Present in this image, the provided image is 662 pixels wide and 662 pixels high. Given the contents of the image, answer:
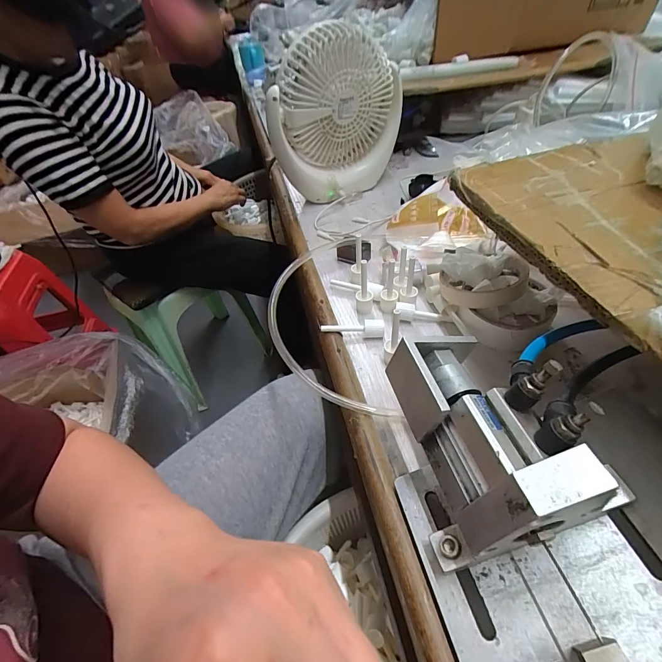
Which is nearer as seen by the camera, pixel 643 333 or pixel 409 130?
pixel 643 333

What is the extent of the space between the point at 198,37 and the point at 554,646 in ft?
7.63

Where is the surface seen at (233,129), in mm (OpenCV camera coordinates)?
(-581, -1198, 2121)

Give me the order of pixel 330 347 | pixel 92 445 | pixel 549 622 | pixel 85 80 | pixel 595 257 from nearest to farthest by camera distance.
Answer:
pixel 549 622, pixel 595 257, pixel 92 445, pixel 330 347, pixel 85 80

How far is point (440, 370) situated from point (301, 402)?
7.81 inches

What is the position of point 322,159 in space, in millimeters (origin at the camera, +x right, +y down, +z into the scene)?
(-13, -269, 560)

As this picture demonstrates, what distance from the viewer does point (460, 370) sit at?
238 millimetres

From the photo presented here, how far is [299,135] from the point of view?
515mm

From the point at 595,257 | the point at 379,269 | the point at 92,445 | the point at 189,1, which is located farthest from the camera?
the point at 189,1

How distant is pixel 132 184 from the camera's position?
715 millimetres

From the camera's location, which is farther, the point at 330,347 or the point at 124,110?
the point at 124,110

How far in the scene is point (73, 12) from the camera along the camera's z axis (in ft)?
1.55

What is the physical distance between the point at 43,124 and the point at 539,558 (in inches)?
32.41

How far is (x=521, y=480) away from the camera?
0.539 feet

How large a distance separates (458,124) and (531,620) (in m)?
0.78

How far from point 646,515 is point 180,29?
251.3 centimetres

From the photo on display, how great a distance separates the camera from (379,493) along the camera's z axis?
0.26 m

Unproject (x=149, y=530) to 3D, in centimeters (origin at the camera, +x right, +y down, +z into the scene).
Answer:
(-8.5, 9.3, 16.7)

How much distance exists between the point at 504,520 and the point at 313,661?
10.9 centimetres

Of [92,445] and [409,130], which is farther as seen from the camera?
[409,130]

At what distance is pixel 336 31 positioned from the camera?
429 millimetres

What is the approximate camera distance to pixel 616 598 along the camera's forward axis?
0.18 metres

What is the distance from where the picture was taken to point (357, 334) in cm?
37.1
